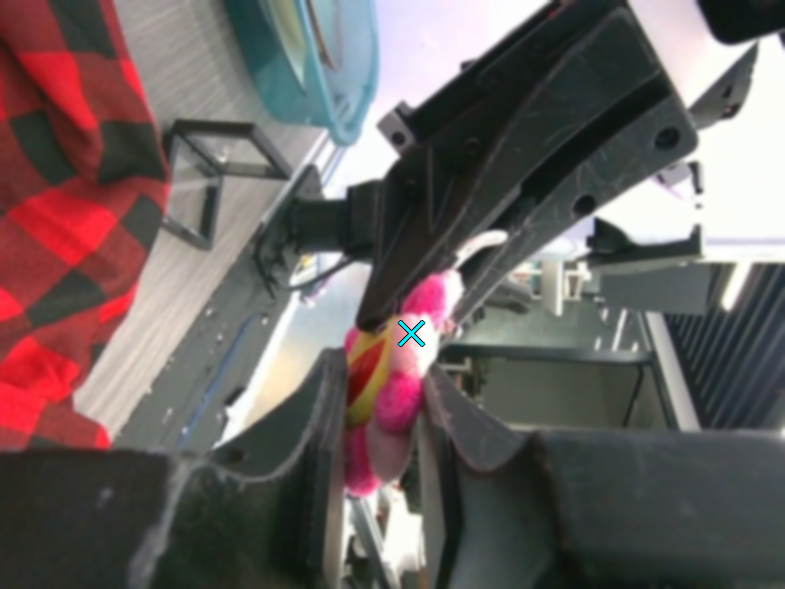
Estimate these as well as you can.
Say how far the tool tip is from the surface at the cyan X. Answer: Around 0.025 meters, I'd say.
